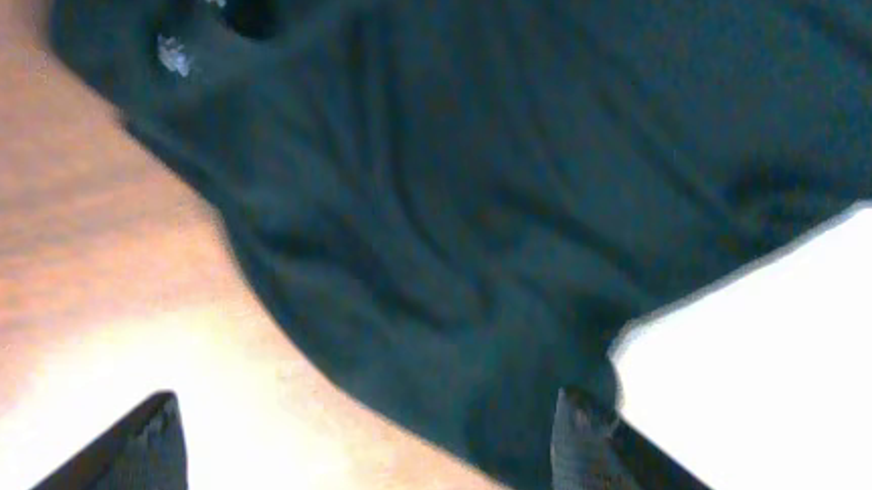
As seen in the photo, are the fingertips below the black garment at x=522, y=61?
Yes.

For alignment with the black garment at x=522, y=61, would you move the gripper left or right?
Right.

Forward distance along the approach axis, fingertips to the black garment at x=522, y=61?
About 11.4 inches.

